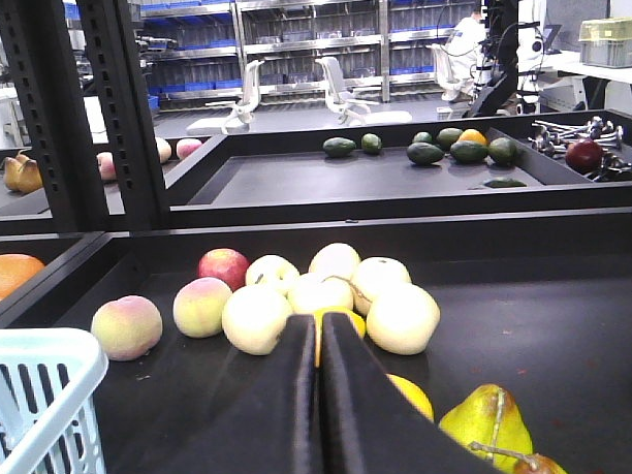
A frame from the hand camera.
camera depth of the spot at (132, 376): 23.5 inches.
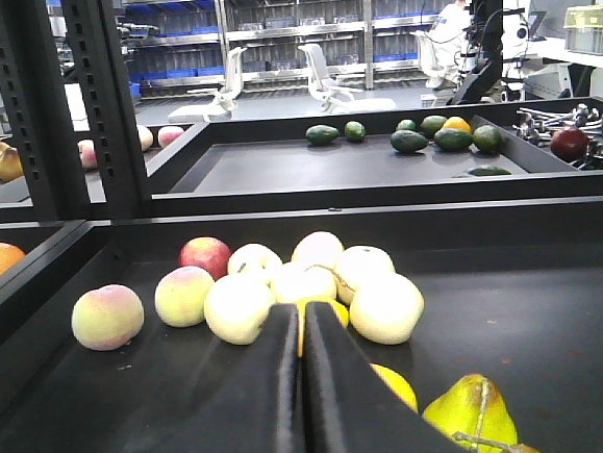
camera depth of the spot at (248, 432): 2.7 inches.
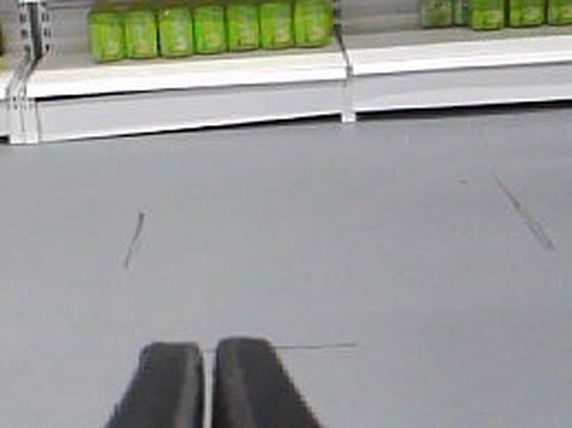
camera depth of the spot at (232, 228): 93.2 inches.
